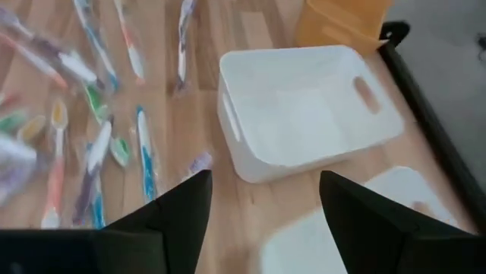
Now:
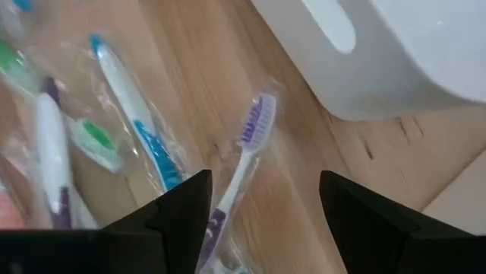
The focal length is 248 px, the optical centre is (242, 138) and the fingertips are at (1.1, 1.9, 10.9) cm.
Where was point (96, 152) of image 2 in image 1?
[119, 154]
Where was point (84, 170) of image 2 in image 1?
[106, 165]
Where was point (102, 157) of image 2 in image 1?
[121, 157]
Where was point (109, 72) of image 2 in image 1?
[140, 122]
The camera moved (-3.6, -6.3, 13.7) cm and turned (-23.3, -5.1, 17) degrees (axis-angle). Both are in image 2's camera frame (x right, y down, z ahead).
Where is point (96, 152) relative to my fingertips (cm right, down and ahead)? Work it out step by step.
Same point in image 1: (119, 154)
Lens distortion: small
With the camera's turn undone = (119, 154) rotated by (23.3, 5.1, -17) degrees = (137, 86)
Disparity in y = 86 − 152 = -66 px
Pixels from centre = 86 − 138 = -52 px
Depth = (focal length × move down − pixels from centre × move ahead) ÷ disparity = (248 × (-6.3) − (-52) × 13.7) ÷ (-66) = (-1562.4 − (-712.4)) ÷ (-66) = -850 ÷ (-66) = 12.9 cm
Right of the camera = (x − centre x) × depth ÷ focal length = (96 − 242) × 12.9 ÷ 248 = -7.6 cm
Down from the camera = (y − centre y) × depth ÷ focal length = (152 − 138) × 12.9 ÷ 248 = 0.7 cm
From the fingertips = (right, down, depth) − fingertips = (-7.6, 0.7, 12.9) − (1.1, 1.9, 10.9) = (-8.7, -1.2, 2.0) cm
Between the fingers? no
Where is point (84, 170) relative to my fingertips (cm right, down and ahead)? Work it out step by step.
Same point in image 1: (106, 165)
Lens distortion: small
With the camera's turn undone = (106, 165) rotated by (23.3, 5.1, -17) degrees = (131, 99)
Disparity in y = 99 − 170 = -71 px
Pixels from centre = 99 − 138 = -39 px
Depth = (focal length × move down − pixels from centre × move ahead) ÷ disparity = (248 × (-6.3) − (-39) × 13.7) ÷ (-71) = (-1562.4 − (-534.3)) ÷ (-71) = -1028.1 ÷ (-71) = 14.5 cm
Right of the camera ≈ -9.4 cm
Down from the camera ≈ 1.9 cm
From the fingertips = (right, down, depth) − fingertips = (-9.4, 1.9, 14.5) − (1.1, 1.9, 10.9) = (-10.5, 0.0, 3.6) cm
Between the fingers? no
